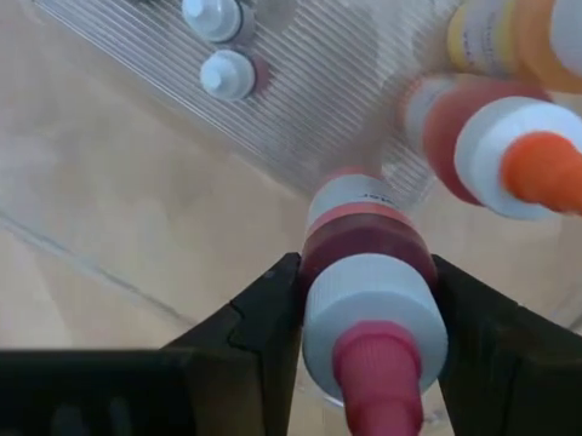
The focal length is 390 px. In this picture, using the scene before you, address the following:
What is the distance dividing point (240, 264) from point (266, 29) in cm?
11.4

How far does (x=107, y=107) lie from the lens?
0.19m

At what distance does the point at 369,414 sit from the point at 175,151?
0.16 m

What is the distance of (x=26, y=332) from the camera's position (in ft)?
0.79

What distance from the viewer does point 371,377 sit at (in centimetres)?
6.3

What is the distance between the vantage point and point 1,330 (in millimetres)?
241

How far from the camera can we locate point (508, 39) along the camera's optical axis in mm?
107

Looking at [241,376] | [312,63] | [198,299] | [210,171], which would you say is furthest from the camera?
[198,299]

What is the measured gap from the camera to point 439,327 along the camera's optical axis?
0.235 feet

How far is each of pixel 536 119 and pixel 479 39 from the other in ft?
0.19

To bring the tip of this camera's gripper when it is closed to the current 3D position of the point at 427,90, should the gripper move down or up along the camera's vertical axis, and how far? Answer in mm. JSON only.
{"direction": "up", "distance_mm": 65}

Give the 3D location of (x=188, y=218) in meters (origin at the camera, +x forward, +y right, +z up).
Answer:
(0.205, -0.051, 0.000)

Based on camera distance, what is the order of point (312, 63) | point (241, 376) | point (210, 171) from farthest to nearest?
point (210, 171), point (312, 63), point (241, 376)

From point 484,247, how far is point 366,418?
0.523 ft

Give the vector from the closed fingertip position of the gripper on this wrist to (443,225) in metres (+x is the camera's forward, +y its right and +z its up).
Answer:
(0.083, 0.056, 0.015)

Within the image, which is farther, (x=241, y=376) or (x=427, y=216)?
(x=427, y=216)

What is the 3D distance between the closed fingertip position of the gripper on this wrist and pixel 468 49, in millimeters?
98

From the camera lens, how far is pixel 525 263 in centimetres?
19.3

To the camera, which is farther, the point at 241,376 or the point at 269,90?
the point at 269,90

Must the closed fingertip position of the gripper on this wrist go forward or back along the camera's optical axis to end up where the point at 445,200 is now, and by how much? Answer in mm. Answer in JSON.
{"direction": "forward", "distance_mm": 79}

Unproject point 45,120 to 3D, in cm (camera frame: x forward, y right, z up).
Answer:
(19.6, -11.6, 4.6)

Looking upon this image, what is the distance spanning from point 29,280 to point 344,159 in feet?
0.61

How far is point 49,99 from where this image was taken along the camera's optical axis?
0.629ft

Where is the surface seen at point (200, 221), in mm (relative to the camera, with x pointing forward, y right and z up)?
(205, -45, -2)

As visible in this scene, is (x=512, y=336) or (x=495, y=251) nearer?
(x=512, y=336)

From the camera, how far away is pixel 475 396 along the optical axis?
0.07 meters

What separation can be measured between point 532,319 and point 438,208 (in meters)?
0.13
